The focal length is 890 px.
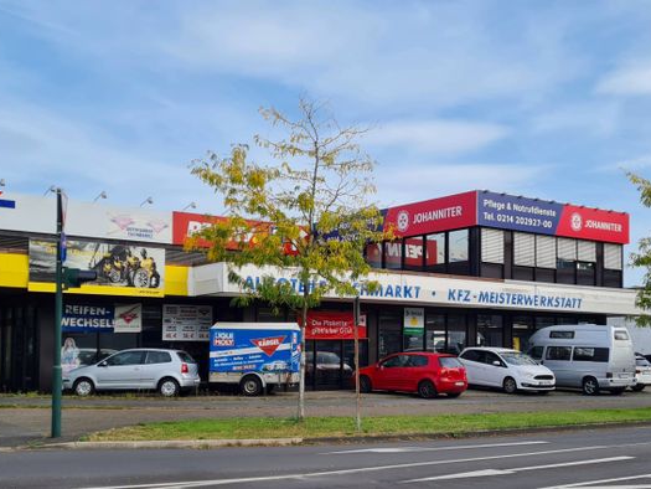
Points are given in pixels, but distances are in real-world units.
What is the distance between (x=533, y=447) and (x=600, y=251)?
2669cm

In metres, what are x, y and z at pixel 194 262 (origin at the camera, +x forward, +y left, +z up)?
(32.53, 4.78, -0.66)

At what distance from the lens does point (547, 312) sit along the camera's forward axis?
38379mm

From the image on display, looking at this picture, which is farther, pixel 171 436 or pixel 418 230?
pixel 418 230

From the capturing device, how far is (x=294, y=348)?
91.5 ft

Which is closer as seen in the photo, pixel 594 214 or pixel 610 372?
pixel 610 372

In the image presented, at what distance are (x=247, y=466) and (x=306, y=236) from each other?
6.68 metres

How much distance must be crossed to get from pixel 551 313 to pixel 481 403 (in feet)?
45.8

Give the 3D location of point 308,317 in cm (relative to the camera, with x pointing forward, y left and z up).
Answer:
(3185, 62, -260)

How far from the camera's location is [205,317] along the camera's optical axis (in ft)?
101

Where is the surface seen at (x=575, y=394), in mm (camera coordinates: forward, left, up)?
(33289, -9474, -5654)

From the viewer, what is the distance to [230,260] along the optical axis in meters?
18.4

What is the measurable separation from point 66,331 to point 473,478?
19638 millimetres

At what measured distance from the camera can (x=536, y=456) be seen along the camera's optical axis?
1434 centimetres

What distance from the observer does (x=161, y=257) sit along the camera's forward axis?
28.2m

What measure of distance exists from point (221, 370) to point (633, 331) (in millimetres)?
32756

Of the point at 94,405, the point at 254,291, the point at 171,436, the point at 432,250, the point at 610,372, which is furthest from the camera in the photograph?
the point at 432,250

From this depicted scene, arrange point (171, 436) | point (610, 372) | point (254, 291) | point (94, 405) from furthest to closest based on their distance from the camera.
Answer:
point (610, 372) → point (94, 405) → point (254, 291) → point (171, 436)

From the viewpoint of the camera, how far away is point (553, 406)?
25.9 metres

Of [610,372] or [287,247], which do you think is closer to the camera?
[287,247]

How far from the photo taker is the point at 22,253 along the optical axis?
2626 cm

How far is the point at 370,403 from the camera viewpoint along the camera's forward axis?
25.6m

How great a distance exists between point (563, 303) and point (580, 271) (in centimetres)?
344
